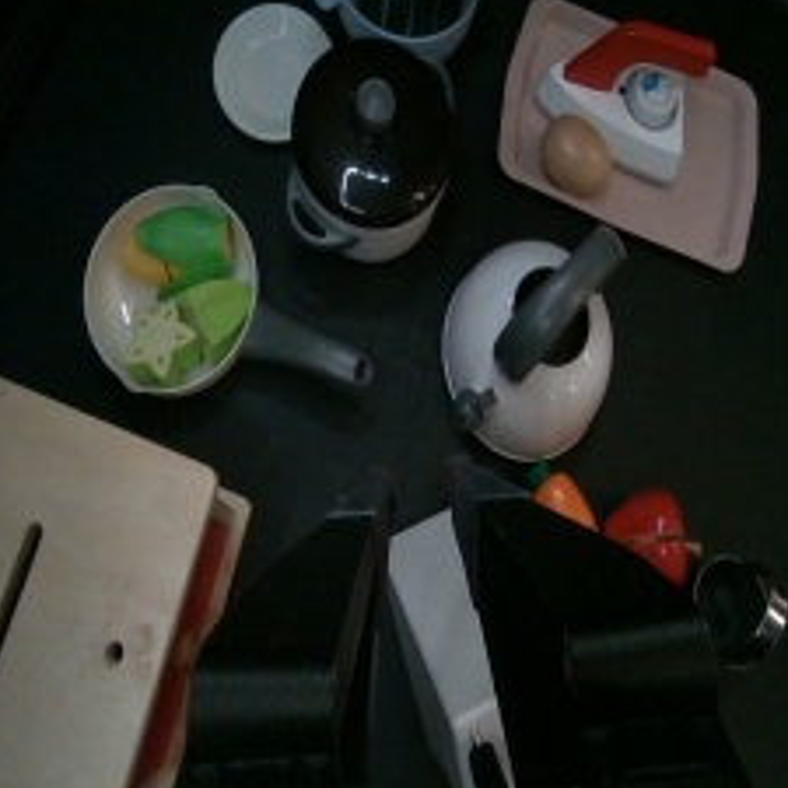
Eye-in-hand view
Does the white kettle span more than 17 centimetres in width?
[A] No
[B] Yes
[A]
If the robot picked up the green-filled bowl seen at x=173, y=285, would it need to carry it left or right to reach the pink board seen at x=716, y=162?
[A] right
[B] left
[A]
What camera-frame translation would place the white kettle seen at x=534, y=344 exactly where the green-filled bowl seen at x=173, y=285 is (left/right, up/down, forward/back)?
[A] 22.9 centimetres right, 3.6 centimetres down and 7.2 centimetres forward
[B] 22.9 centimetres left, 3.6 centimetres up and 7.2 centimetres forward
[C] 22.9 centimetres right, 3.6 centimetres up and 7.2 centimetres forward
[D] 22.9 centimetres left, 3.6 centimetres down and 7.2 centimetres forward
[B]
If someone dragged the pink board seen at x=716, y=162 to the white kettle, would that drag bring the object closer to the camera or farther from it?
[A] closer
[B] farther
[A]
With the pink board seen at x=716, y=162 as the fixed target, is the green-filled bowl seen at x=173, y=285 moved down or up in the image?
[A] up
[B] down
[A]
